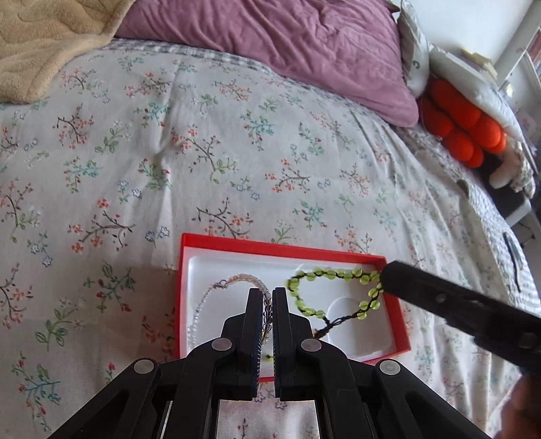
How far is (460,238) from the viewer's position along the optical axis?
1.295 ft

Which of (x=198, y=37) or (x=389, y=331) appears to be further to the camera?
(x=198, y=37)

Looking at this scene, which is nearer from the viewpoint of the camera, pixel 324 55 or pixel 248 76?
pixel 248 76

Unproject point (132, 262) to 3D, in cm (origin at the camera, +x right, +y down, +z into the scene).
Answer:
(-11.1, 2.8, 17.5)

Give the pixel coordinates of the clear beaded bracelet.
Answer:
(206, 301)

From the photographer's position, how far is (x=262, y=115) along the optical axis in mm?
305

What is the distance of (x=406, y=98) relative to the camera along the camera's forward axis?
1.881 feet

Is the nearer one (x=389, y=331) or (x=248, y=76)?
(x=389, y=331)

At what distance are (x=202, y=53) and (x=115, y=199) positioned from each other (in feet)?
1.045

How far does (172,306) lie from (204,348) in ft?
0.381

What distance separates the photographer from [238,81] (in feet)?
1.049

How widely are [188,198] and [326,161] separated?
200mm

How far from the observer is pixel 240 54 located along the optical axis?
0.419 metres

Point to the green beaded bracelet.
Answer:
(325,274)

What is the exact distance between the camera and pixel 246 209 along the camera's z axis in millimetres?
249

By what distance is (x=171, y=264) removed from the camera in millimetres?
193

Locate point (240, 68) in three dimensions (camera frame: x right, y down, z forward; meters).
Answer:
(-0.051, -0.264, 0.350)

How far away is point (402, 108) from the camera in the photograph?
1.887 feet

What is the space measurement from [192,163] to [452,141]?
839 millimetres
